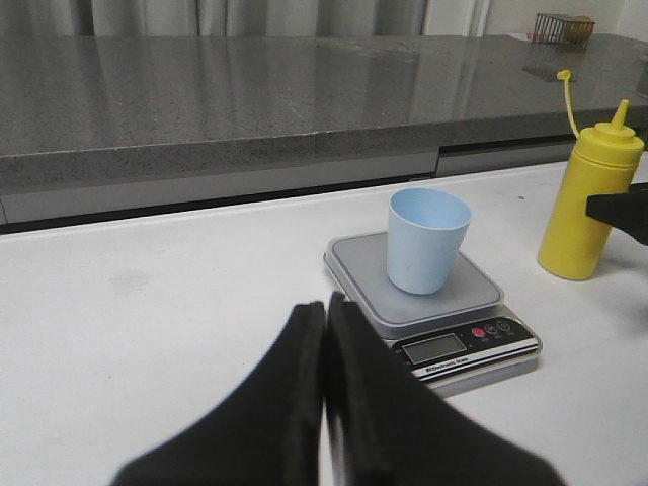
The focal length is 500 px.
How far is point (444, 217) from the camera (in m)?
0.483
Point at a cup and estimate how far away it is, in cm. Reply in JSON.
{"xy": [428, 218], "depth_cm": 49.3}
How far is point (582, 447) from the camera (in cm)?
38.6
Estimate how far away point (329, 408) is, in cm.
10.5
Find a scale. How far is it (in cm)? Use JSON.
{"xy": [460, 339], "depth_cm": 45.0}
